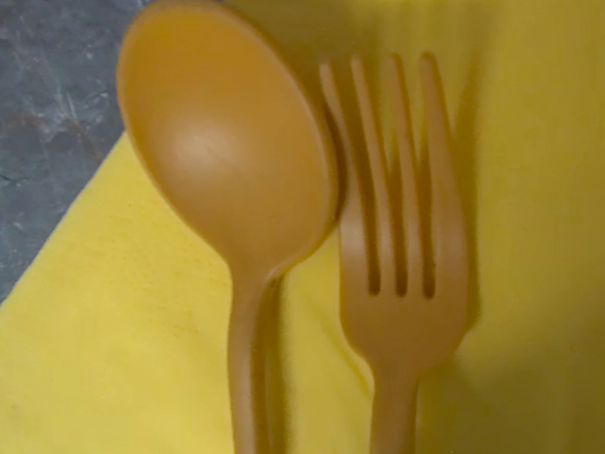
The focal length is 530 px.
> Tell me if the spot at [52, 206] is beyond 20 centimetres from the camera.
a) Yes b) No
b)
> Which of the spot at [90, 12] or the spot at [382, 11] is the shorter distance from the camera?
a) the spot at [382, 11] b) the spot at [90, 12]
a)
> Is the spot at [254, 263] more than 21 centimetres from where the picture was taken?
a) Yes b) No
b)
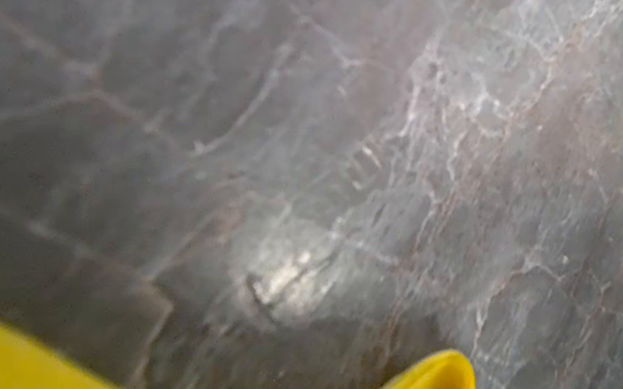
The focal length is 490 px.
> Tell me if the spot at [428, 124] is beyond 4 centimetres from the camera.
a) Yes b) No
a)
> Which of the spot at [216, 318] or the spot at [510, 300] is the shorter distance from the camera?
a) the spot at [510, 300] b) the spot at [216, 318]
b)
> Is the spot at [41, 193] more than 20 centimetres from where the picture was taken?
a) No b) Yes
a)
